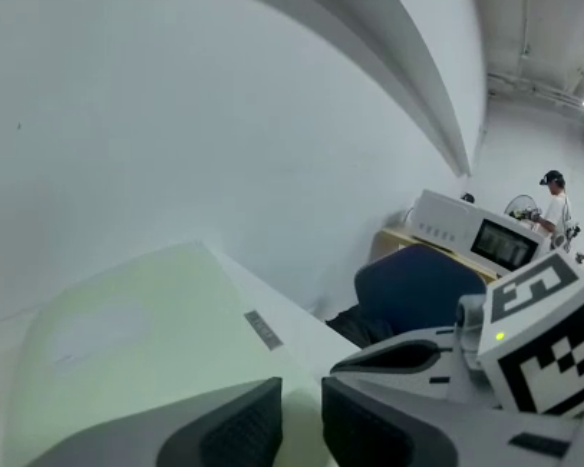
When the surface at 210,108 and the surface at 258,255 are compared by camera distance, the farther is the surface at 258,255.
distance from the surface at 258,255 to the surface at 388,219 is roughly 0.87 m
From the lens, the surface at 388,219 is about 1.16 m away.
